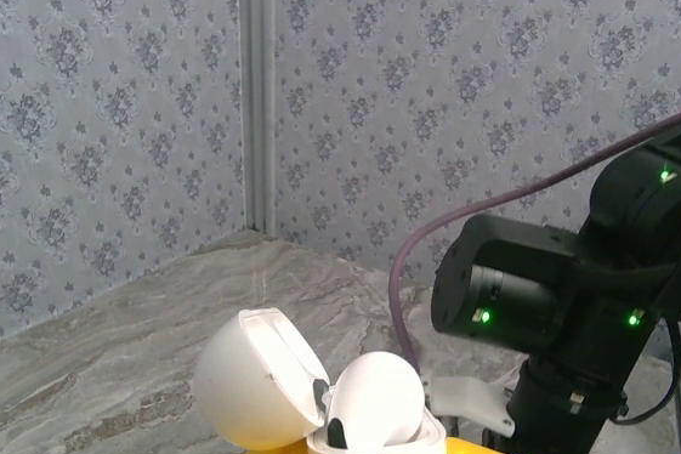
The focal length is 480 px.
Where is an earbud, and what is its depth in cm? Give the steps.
Pixel: (379, 401)
Edge pixels: (330, 401), (424, 401)
Apparent size = 424 - 330 = 94 px
Actual size: about 1.5 cm
Distance from the camera = focal length * actual size / apparent size = 480 * 1.5 / 94 = 7.7 cm
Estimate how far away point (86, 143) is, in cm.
58.8
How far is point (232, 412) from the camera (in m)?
0.066
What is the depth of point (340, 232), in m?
0.869
